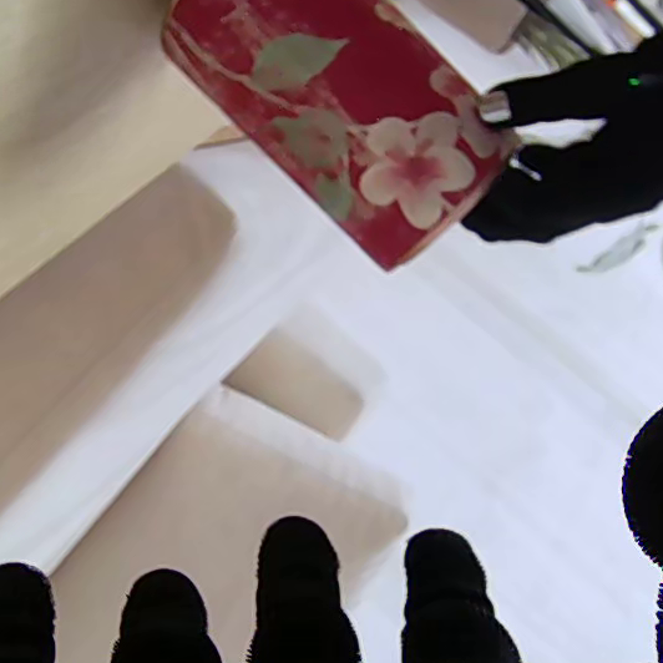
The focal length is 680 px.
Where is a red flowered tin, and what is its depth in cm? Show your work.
Location: (289, 40)
Edges: (266, 150), (402, 16)
Apparent size = √((402 - 266)² + (150 - 16)²) = 191 px
Real size ≈ 8.9 cm
Depth = focal length × real size / apparent size = 680 × 8.9 / 191 = 31.7 cm
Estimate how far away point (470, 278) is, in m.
0.800
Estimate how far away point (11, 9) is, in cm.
26.7
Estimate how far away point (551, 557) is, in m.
0.657
